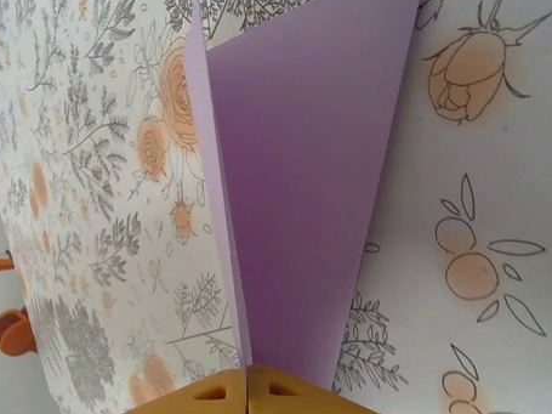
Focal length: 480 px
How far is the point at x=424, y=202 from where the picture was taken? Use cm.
11.8 centimeters
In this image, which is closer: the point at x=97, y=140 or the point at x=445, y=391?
the point at x=445, y=391
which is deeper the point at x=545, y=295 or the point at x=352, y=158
the point at x=352, y=158
